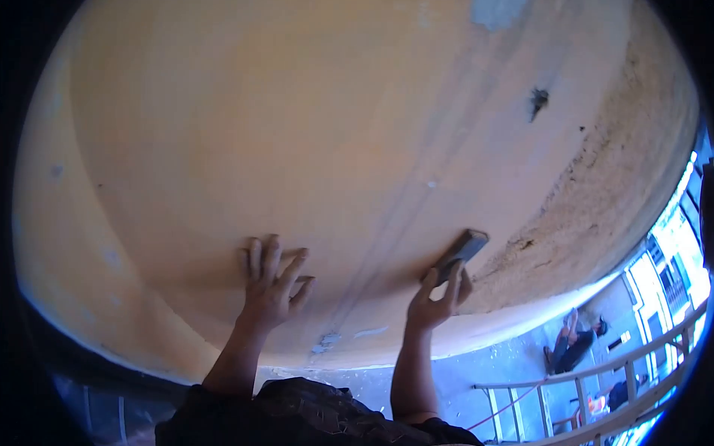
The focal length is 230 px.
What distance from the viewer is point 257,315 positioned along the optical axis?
0.292 m

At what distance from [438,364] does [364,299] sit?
5.365 ft

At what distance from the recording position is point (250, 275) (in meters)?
0.292

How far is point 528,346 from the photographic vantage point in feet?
5.897

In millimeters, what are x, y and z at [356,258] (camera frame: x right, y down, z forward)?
(0, 49, 315)

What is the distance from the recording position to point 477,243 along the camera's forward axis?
0.969 feet

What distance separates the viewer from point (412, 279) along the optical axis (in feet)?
1.240

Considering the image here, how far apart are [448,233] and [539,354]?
2.910m

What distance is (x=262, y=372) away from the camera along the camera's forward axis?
46.44 inches

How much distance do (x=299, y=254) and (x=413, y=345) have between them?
0.842 feet

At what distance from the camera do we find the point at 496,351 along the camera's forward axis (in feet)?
5.646

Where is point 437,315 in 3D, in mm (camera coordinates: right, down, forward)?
(125, 147, 328)

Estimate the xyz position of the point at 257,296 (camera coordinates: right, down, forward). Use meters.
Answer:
(-0.141, 0.103, 0.293)

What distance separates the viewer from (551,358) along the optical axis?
5.664ft

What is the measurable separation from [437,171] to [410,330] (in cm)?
27.7

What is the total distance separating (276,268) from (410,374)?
31.5cm

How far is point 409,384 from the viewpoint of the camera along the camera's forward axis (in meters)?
0.362
